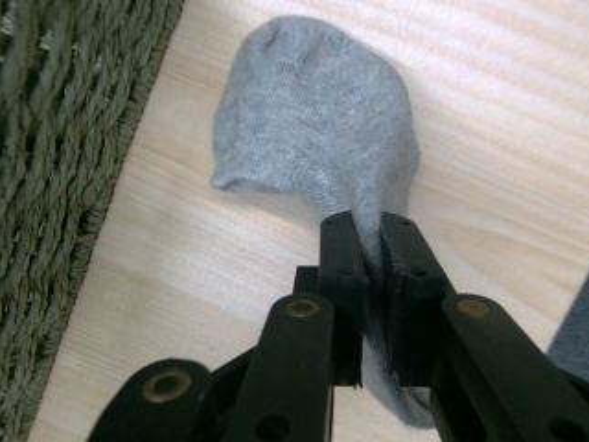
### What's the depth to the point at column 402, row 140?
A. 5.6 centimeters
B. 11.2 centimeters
B.

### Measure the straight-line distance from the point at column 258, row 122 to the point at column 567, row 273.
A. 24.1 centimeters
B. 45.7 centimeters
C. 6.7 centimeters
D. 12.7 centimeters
D.

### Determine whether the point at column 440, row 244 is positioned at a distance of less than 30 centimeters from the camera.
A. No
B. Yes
B.

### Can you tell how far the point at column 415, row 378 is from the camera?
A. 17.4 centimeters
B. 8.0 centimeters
B.

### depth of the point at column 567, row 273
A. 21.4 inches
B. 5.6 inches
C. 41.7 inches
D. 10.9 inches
B.

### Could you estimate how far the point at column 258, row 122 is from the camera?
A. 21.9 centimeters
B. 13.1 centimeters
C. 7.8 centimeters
B.

